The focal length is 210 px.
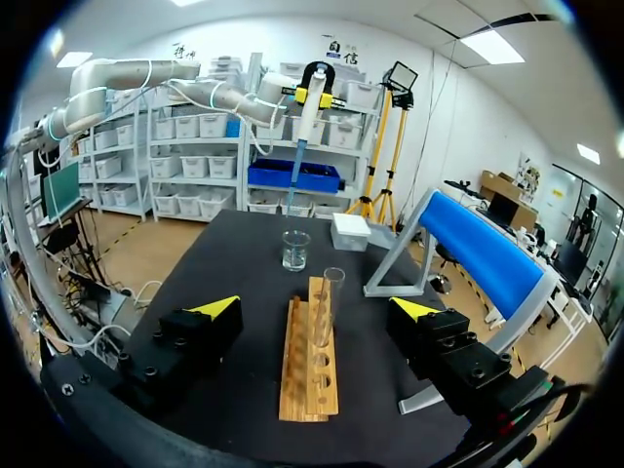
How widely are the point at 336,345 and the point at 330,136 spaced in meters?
1.705

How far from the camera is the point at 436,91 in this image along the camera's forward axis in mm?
1872

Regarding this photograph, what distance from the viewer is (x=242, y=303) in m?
0.381

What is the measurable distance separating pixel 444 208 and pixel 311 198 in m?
2.010

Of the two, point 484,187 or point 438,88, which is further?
point 484,187

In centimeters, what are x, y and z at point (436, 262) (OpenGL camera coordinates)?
(137.0, -39.8, -204.0)

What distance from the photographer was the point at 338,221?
2.096 ft

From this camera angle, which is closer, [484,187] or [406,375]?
[406,375]

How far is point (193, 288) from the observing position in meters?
0.384

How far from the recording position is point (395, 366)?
28.4 cm

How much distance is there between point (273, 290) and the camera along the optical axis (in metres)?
0.433

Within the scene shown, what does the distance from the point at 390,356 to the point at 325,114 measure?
1.942 metres

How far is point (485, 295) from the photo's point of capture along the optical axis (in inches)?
60.84

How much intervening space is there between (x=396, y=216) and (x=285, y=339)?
2.615 metres

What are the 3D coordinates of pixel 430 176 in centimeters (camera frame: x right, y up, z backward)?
(153.9, 68.5, -241.1)

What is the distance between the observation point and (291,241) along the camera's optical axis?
0.500 meters

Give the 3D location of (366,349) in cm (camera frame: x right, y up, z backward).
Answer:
(9.1, -22.1, -31.9)

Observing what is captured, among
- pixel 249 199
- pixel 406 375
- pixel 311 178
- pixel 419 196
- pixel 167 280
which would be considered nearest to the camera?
pixel 406 375

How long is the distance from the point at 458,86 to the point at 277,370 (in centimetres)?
334.8

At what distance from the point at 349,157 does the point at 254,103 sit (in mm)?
1921

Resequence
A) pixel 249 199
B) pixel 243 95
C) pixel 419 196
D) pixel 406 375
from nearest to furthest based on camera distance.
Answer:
pixel 406 375, pixel 243 95, pixel 249 199, pixel 419 196

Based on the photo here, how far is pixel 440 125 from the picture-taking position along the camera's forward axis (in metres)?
2.088

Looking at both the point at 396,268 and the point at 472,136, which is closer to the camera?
the point at 396,268
